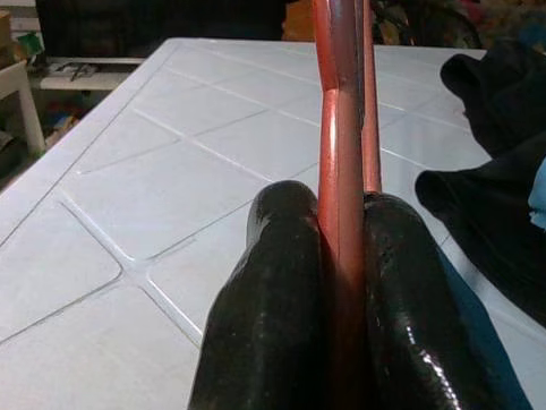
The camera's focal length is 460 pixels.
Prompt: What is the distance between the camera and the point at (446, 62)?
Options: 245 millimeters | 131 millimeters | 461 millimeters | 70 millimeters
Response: 461 millimeters

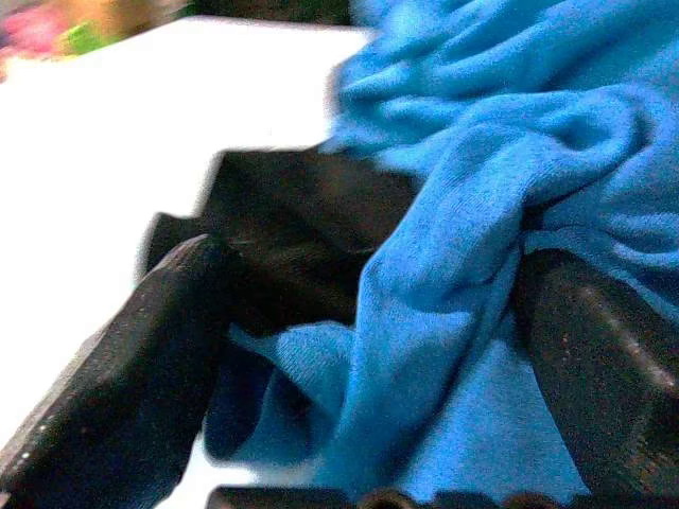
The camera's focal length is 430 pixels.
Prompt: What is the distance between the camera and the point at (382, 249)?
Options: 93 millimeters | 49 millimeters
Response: 93 millimeters

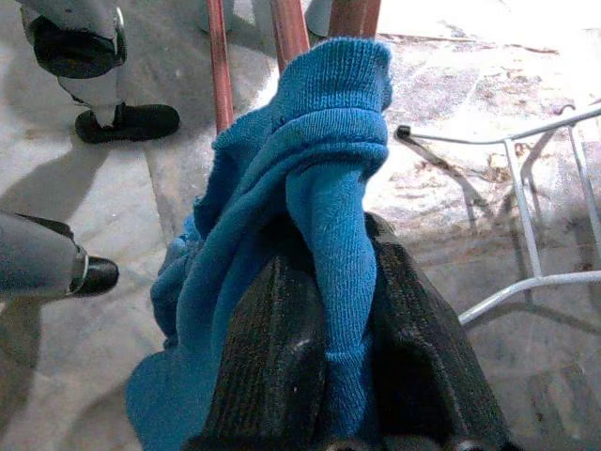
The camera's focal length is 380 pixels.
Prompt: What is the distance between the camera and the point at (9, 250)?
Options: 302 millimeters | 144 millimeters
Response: 302 millimeters

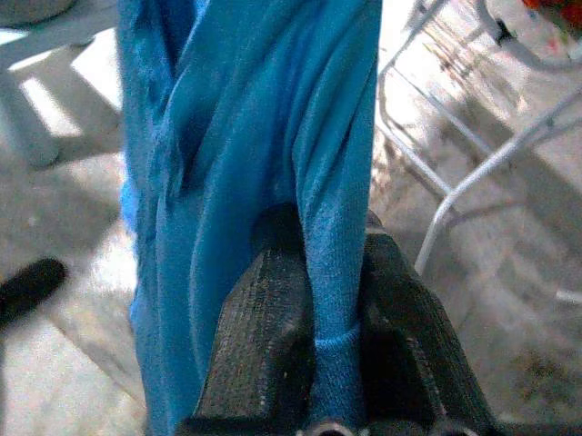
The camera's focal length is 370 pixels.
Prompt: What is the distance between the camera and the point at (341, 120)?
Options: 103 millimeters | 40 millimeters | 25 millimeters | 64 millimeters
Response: 64 millimeters

